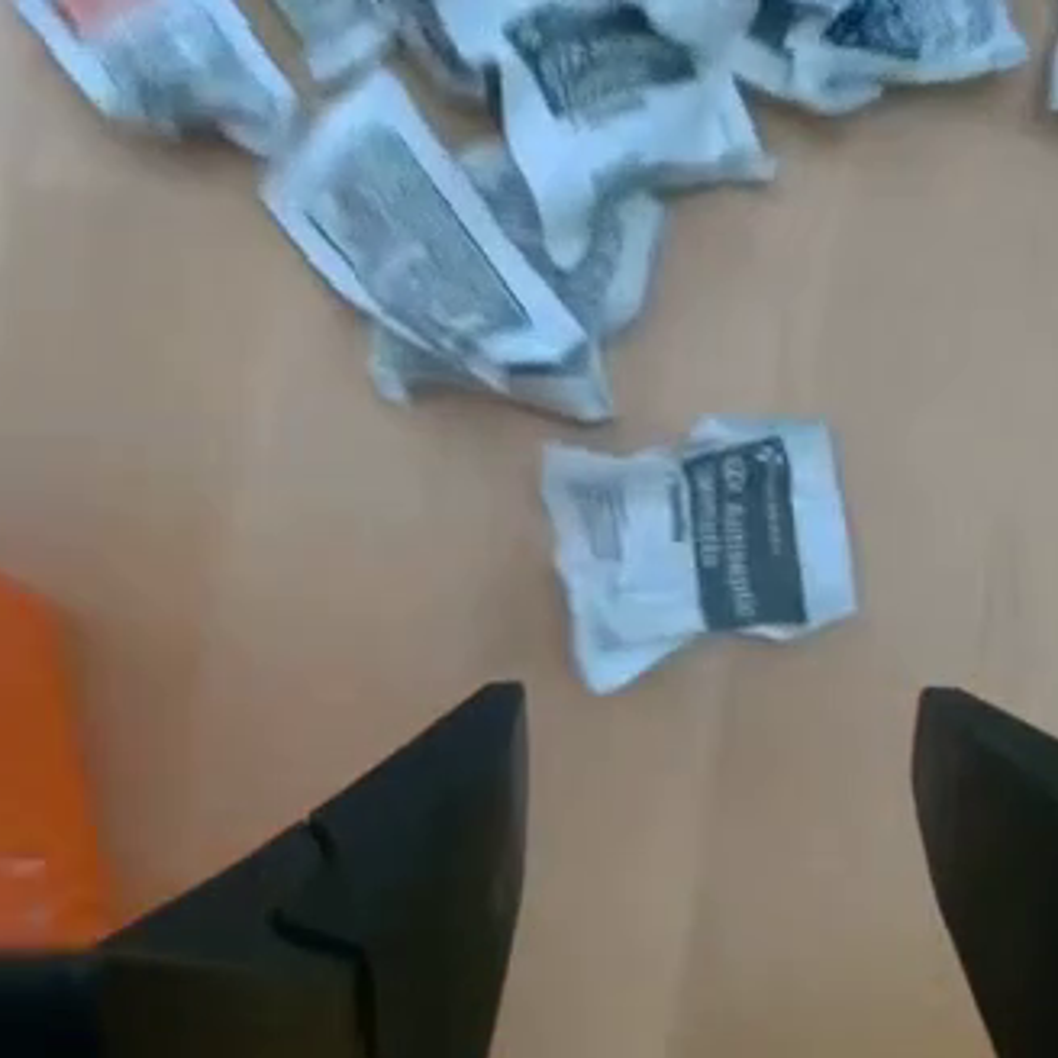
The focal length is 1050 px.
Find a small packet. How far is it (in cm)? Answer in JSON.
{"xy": [701, 530], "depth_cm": 18.9}
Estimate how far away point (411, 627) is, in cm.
18.7
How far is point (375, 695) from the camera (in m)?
0.186
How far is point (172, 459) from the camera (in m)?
0.184
